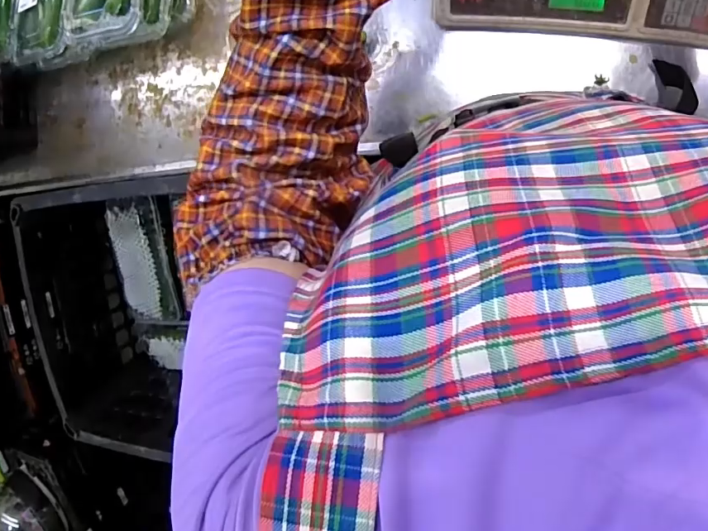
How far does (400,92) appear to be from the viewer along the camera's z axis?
0.502 m

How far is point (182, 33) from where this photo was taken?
1.792ft

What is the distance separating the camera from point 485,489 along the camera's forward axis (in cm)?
14.5

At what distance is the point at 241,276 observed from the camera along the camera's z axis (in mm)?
258
